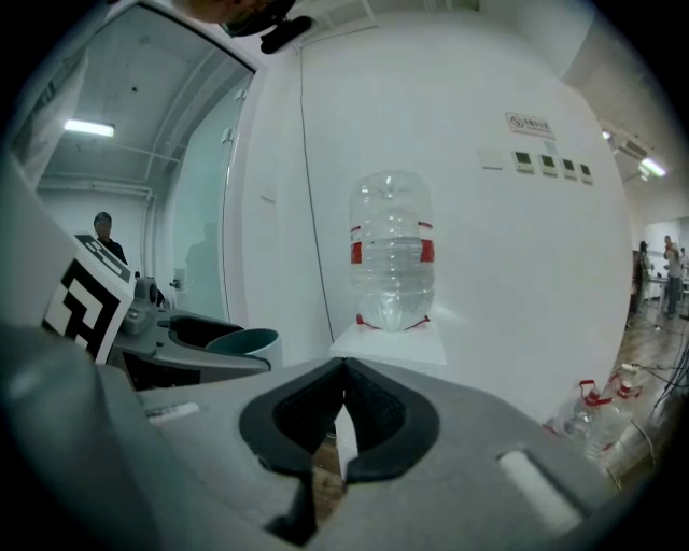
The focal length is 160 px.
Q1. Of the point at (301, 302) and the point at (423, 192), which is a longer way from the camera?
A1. The point at (301, 302)

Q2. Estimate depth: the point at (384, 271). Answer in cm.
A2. 40.5 cm

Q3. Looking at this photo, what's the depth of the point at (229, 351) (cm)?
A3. 16.7 cm

